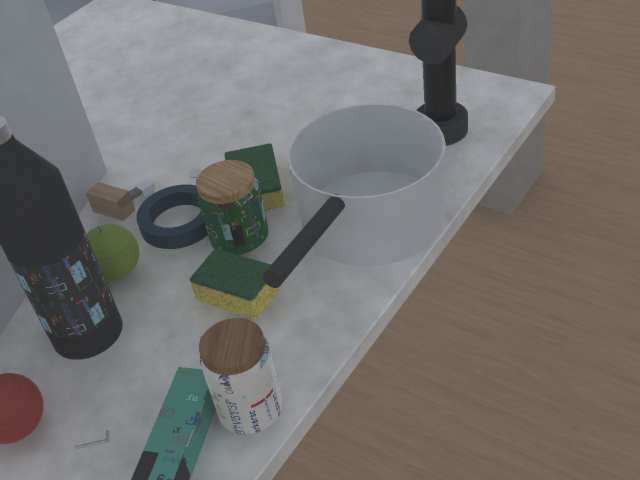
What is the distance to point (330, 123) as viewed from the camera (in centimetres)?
112.6

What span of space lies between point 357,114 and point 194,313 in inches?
13.73

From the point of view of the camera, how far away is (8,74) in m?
1.027

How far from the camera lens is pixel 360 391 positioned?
2069mm

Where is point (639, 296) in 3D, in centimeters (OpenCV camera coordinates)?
(84.3, 14.9, 218.6)

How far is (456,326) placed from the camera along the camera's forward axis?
2.187 metres

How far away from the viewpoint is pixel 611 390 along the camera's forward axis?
1.980 meters

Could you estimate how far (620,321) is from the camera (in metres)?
2.132

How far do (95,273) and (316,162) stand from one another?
0.349m

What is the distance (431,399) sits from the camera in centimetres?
202.5

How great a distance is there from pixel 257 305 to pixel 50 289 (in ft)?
0.784

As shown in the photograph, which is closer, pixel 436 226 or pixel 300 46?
pixel 436 226

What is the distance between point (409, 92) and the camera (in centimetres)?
133.9

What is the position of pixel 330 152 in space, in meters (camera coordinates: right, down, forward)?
(0.015, -0.122, 1.152)

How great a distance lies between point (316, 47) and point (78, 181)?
1.694ft

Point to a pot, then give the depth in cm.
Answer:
(365, 167), 118.7 cm

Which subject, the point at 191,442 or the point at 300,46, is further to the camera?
the point at 300,46

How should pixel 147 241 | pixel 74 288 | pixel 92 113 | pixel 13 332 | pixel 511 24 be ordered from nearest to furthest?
pixel 74 288 < pixel 13 332 < pixel 147 241 < pixel 92 113 < pixel 511 24
